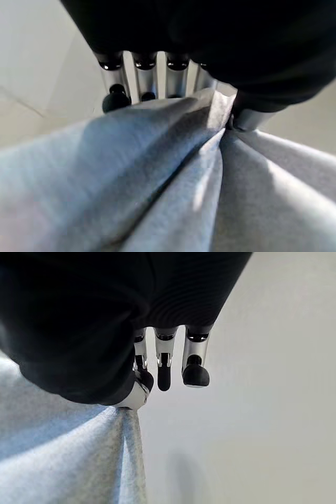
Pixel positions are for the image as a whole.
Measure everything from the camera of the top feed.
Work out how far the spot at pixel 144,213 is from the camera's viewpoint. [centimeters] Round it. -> 6 centimeters
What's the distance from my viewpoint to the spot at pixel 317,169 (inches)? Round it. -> 3 inches
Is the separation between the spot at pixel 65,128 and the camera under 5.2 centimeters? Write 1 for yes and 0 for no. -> 0
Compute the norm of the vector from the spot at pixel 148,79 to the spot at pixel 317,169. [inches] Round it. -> 4 inches
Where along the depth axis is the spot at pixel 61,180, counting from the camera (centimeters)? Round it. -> 6 centimeters
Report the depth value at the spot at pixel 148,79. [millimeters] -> 123 millimeters
